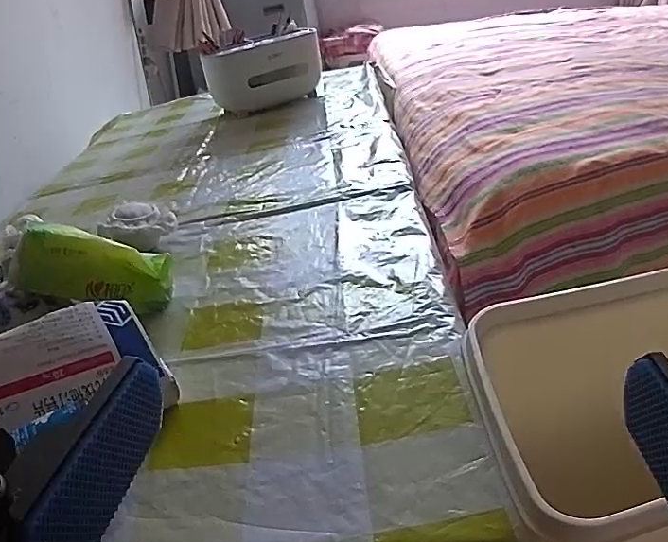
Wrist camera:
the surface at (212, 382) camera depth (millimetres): 341
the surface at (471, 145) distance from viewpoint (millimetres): 626
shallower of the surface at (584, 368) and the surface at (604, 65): surface at (584, 368)
